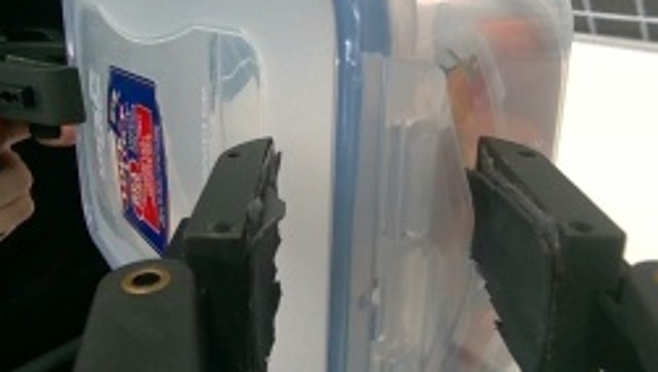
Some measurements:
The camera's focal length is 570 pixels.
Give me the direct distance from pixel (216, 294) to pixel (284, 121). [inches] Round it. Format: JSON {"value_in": 2}
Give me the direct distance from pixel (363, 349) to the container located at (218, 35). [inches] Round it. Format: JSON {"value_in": 3}
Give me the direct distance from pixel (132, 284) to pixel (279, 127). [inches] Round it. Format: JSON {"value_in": 2}
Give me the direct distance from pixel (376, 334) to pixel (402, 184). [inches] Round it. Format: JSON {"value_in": 1}
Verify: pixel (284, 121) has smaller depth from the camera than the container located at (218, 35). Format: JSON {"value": true}
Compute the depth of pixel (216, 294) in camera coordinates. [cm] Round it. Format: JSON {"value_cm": 7}
